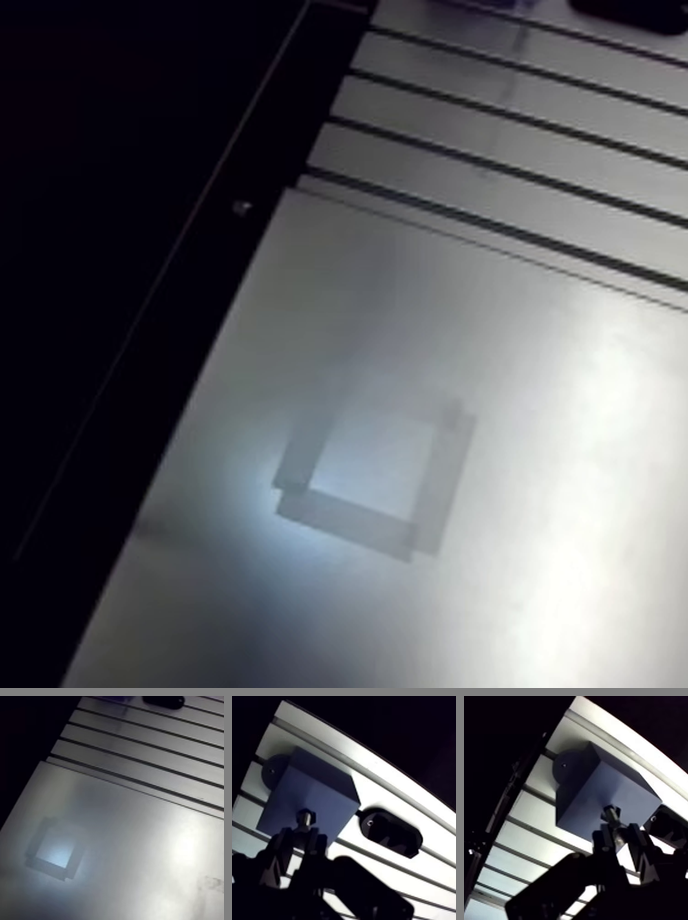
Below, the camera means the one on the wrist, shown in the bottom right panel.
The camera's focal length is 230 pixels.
Report the point-to-point distance between the table @ x=527, y=836 and the blue block @ x=590, y=785.
a. 7.3 cm
b. 14.5 cm
Answer:
b. 14.5 cm
Say which is more distant from the camera: the blue block @ x=590, y=785 or the table @ x=527, y=836.
a. the blue block
b. the table
Answer:
b. the table
Which of the two, the point at x=650, y=708 or the point at x=678, y=770, is further from the camera?
a. the point at x=650, y=708
b. the point at x=678, y=770
Answer:
a. the point at x=650, y=708
Depth of the bolt @ x=611, y=813 from the viewer?
a. 165.5 cm
b. 40.1 cm
c. 81.5 cm
d. 19.8 cm
Answer:
d. 19.8 cm
Straight-line distance, the point at x=625, y=763 to the bolt @ x=611, y=813?
a. 2.0 cm
b. 4.3 cm
c. 9.0 cm
Answer:
c. 9.0 cm
From the camera's point of view, which is nearer: the point at x=595, y=780 or the point at x=625, y=763?
a. the point at x=625, y=763
b. the point at x=595, y=780
Answer:
b. the point at x=595, y=780
How far away from the viewer does the point at x=494, y=888 sit?
a. 35.4 cm
b. 5.3 cm
c. 18.8 cm
d. 10.0 cm
Answer:
a. 35.4 cm
